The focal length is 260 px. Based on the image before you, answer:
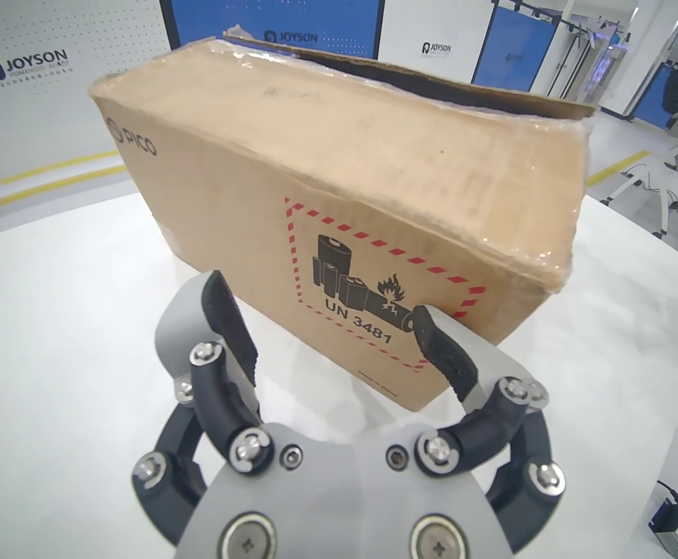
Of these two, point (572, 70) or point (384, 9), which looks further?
point (572, 70)

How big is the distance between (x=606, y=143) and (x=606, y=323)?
14.497 ft

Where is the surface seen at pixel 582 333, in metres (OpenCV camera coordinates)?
(0.267, 0.061, 0.271)

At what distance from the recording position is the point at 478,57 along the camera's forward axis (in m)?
2.510

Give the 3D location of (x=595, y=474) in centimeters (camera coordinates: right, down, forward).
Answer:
(21.2, 16.5, 18.8)

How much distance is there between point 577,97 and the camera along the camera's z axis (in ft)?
13.041

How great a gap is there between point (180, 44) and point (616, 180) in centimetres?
364.3

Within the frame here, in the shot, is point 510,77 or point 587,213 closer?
point 587,213

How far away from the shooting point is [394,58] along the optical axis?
209.8 centimetres

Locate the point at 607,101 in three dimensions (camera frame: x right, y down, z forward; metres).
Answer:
(4.878, -3.320, 4.119)

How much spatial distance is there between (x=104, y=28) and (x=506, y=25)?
346.8 centimetres

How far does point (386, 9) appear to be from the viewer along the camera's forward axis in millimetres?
1790

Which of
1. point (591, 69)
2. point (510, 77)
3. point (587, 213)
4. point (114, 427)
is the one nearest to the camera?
point (114, 427)

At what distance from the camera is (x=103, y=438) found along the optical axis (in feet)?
0.557

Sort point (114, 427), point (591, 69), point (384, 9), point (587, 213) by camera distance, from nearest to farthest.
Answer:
point (114, 427) < point (587, 213) < point (384, 9) < point (591, 69)

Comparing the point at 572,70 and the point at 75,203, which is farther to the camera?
the point at 572,70

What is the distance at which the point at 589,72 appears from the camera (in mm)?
3689

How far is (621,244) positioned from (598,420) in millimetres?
345

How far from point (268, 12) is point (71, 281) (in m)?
2.080

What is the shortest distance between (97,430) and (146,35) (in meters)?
2.029

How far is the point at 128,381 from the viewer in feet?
0.644

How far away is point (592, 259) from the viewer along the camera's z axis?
0.355 meters

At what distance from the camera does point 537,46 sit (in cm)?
278.7
